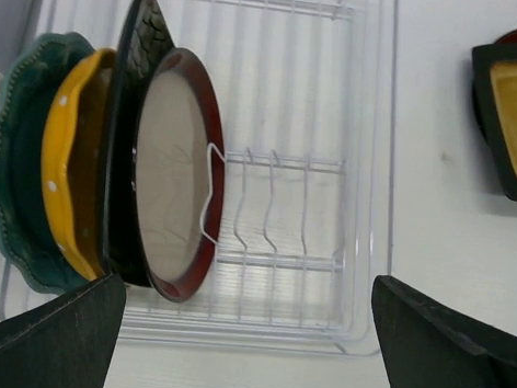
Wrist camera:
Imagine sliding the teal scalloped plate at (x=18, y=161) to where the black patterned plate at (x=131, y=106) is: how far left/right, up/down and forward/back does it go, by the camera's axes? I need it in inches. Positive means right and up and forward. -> 3.1, 1.2, -0.6
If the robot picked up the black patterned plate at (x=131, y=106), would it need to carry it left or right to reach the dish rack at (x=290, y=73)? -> right
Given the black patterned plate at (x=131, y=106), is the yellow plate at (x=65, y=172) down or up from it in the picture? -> down
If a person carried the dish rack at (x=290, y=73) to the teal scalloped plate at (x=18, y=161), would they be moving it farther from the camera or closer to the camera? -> closer
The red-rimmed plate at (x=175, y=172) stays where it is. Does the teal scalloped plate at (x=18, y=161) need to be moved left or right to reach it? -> right
